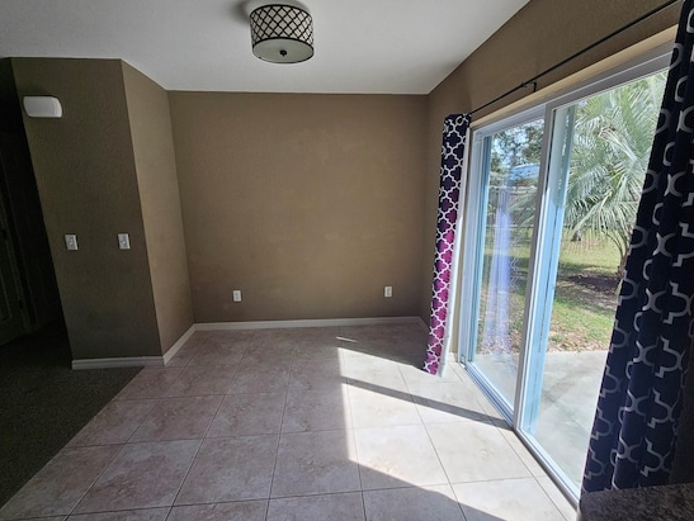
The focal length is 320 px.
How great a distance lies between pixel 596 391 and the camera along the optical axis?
1507 mm

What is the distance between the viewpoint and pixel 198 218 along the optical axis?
343 centimetres

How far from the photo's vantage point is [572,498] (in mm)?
1565

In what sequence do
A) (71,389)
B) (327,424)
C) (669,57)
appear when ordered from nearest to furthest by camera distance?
(669,57) < (327,424) < (71,389)

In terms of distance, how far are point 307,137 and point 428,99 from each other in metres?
1.31

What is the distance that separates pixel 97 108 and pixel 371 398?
3.02 meters

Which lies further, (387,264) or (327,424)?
(387,264)

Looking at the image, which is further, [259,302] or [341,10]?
[259,302]

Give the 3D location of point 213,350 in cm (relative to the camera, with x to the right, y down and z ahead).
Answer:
(-132, 89, 320)

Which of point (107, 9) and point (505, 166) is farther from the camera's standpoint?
point (505, 166)

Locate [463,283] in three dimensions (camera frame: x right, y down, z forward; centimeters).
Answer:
(101, 20, 279)

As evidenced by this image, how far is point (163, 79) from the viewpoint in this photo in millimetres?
2884

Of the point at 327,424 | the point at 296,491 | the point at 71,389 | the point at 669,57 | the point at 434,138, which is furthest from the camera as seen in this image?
the point at 434,138

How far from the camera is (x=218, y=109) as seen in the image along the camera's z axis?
3.25 metres

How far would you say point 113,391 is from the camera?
8.41 ft

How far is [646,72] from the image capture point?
117 cm

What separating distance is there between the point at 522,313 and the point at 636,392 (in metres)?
1.13

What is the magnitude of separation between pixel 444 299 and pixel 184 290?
2.65m

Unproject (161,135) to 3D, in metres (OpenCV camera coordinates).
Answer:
(-1.74, -1.18, 3.07)

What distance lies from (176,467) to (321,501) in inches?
34.4

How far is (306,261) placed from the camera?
11.8ft

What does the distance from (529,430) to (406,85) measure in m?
2.98

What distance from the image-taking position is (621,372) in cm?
106
